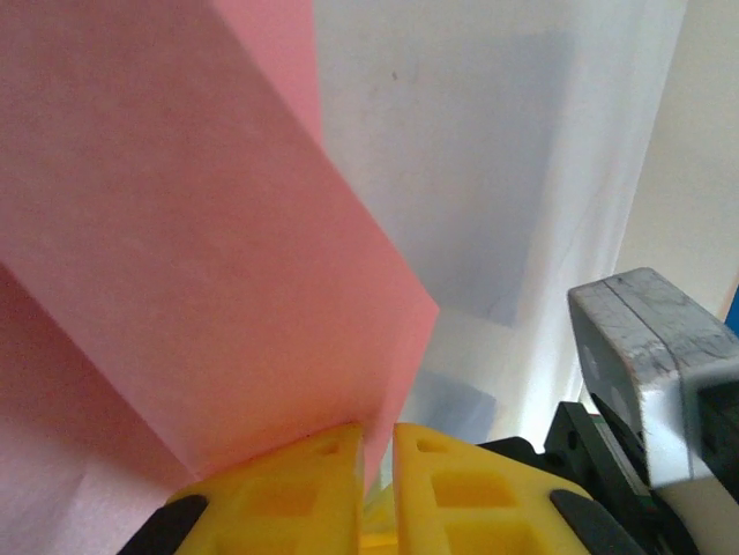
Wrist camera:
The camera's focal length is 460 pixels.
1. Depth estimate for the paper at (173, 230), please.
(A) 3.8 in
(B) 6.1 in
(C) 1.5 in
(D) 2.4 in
(D) 2.4 in
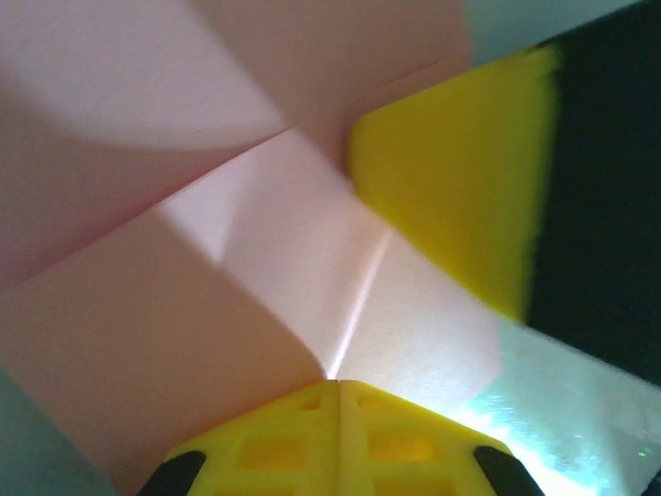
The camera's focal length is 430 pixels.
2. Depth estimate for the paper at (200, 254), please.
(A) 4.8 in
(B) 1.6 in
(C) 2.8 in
(C) 2.8 in
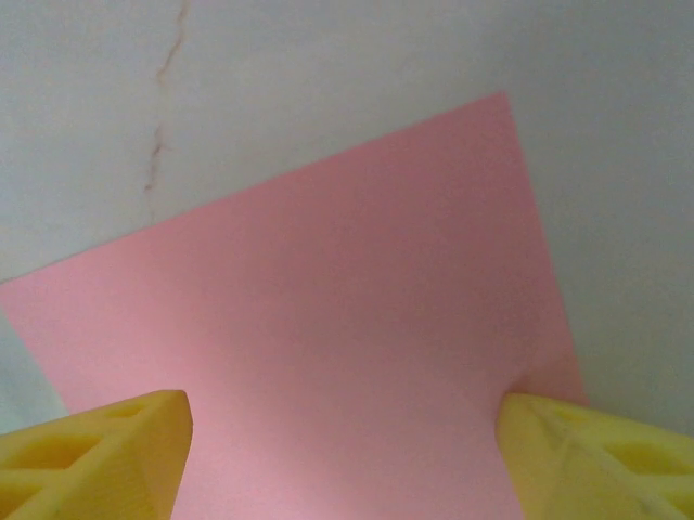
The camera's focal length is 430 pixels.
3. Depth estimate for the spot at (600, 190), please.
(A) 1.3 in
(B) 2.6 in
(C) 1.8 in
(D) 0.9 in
(B) 2.6 in
